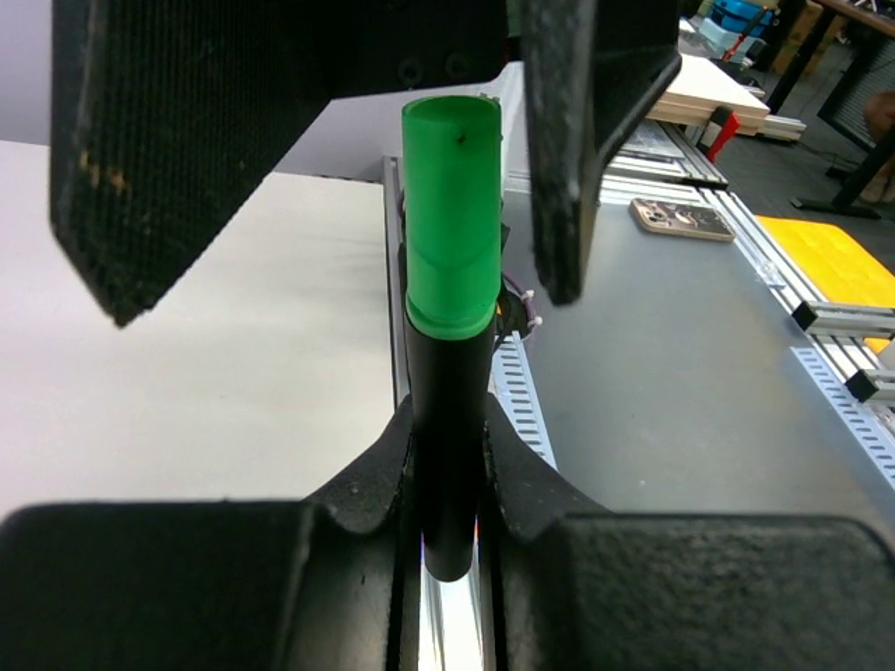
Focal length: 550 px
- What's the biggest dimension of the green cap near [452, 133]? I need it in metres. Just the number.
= 0.037
